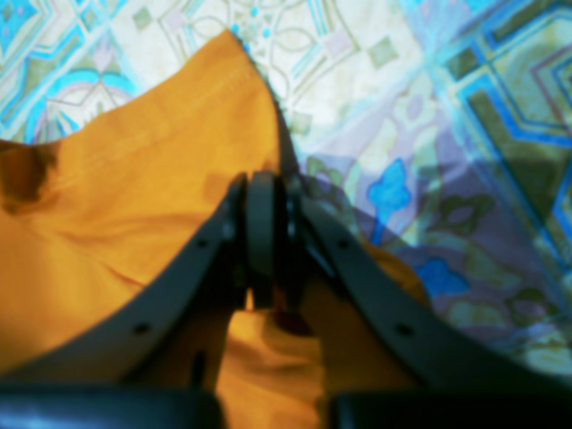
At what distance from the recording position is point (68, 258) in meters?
0.142

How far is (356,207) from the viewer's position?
107 mm

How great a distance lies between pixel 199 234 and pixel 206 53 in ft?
0.222

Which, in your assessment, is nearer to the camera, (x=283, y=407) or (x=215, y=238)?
(x=215, y=238)

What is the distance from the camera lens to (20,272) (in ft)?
0.528

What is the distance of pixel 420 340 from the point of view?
0.058m

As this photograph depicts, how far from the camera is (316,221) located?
90mm

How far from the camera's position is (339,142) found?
10.6cm

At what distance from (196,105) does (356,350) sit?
9.5 cm

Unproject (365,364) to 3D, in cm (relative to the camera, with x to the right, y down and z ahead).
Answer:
(1.6, 3.0, 6.7)

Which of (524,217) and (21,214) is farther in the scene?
(21,214)

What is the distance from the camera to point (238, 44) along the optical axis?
0.360 feet

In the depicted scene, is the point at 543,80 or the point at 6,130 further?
the point at 6,130

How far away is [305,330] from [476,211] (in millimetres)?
63

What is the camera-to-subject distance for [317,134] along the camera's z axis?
10.8 cm

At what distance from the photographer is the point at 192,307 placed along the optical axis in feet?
0.213

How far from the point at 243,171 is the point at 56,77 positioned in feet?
0.326

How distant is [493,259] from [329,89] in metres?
0.071

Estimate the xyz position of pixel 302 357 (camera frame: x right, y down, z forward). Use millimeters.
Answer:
(5, 48, 109)

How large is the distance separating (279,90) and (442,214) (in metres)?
0.065

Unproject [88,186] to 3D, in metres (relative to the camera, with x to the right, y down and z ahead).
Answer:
(-0.084, -0.012, 0.134)
